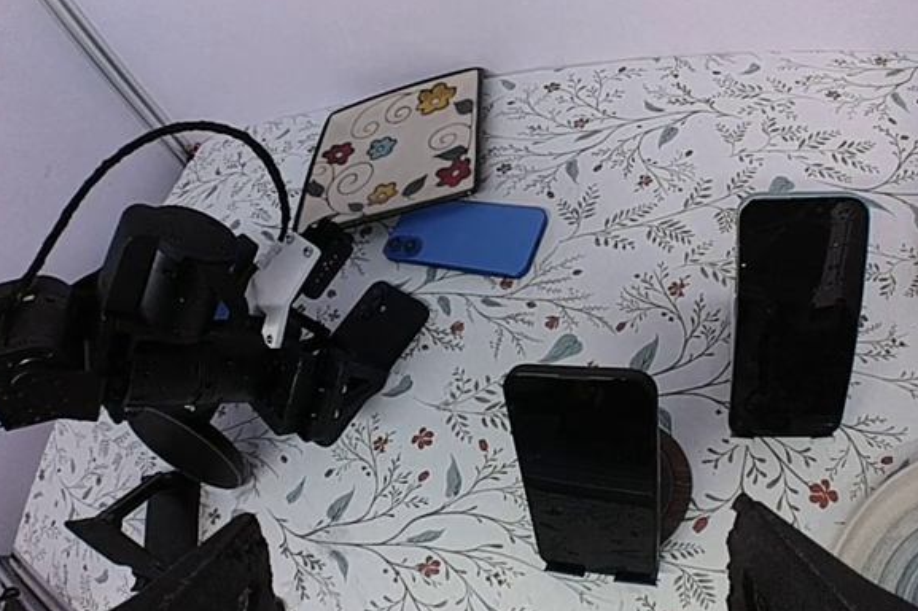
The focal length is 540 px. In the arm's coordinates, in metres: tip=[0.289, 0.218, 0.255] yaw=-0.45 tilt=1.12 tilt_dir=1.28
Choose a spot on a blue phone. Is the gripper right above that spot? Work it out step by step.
Blue phone: pixel (484, 239)
Where the gripper would land: (630, 591)
Offset right in the image ≈ -0.087 m
Offset up in the image ≈ 0.290 m
Image right, in the arm's axes = (cos(yaw), sin(yaw)) = (cos(-0.45), sin(-0.45)) = (0.900, -0.435)
Image up, in the arm's axes = (-sin(yaw), cos(yaw)) = (0.435, 0.900)
Move = offset right × image right + offset up × image up = -0.087 × (0.900, -0.435) + 0.290 × (0.435, 0.900) = (0.048, 0.299) m
Goal = tip + move = (0.289, 0.218) + (0.048, 0.299) = (0.337, 0.517) m
Distance to move = √(0.048² + 0.299²) = 0.303 m
Lined up (within 0.02 m)? 0.303 ≥ 0.02, so no
